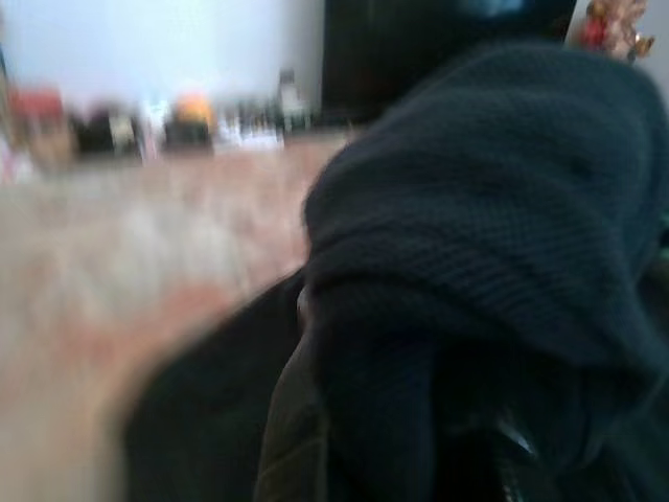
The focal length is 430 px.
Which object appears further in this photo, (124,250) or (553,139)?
(124,250)

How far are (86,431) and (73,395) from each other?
30 millimetres

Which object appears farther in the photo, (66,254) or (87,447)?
(66,254)

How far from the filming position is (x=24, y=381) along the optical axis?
257 mm

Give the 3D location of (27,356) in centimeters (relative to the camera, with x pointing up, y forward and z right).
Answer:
(-6.7, 27.3, -19.9)

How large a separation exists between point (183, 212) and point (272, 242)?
0.115 metres

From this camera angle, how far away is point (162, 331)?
295 millimetres

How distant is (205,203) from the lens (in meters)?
0.468

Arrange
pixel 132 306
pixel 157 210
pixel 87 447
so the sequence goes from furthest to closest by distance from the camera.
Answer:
pixel 157 210
pixel 132 306
pixel 87 447

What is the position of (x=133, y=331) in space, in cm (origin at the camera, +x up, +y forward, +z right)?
(-5.5, 29.5, -14.2)

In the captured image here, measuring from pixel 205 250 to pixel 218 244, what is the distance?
1.6cm

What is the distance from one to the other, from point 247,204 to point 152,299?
174 mm

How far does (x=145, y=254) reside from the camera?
1.236ft

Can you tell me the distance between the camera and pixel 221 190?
49.8 centimetres

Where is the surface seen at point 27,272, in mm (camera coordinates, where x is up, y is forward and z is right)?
(-17, 350, -255)

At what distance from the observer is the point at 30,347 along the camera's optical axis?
11.01 inches

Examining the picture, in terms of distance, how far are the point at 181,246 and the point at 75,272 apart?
3.38 inches

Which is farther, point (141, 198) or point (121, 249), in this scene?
point (141, 198)

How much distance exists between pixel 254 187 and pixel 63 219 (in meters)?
0.200

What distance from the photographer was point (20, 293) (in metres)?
0.327

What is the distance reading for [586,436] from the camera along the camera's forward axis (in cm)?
6.8

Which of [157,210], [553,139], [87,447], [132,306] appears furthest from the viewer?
[157,210]

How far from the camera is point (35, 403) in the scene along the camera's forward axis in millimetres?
244
